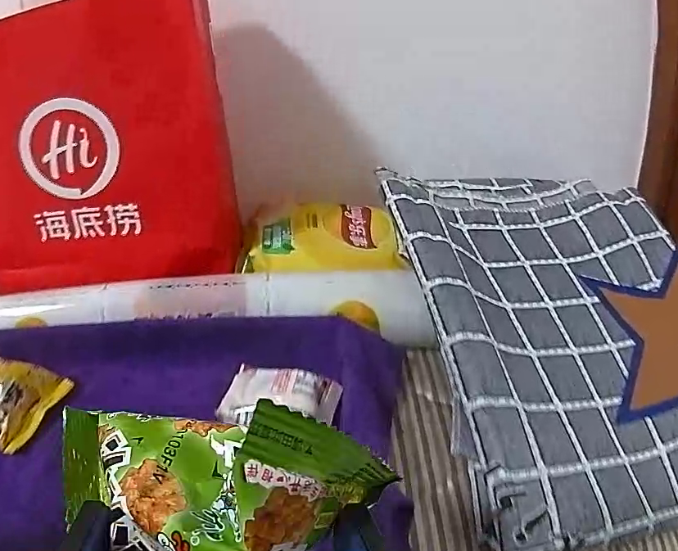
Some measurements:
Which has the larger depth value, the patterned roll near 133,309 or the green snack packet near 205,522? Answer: patterned roll
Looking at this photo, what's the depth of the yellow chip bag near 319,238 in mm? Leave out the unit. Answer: 439
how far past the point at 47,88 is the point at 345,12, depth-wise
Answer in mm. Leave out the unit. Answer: 113
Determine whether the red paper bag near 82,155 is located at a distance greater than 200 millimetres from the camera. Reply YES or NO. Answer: YES
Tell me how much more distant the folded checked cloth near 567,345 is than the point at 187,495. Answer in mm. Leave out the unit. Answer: 244
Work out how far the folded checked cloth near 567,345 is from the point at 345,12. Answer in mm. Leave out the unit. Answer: 332
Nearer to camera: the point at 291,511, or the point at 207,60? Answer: point at 291,511
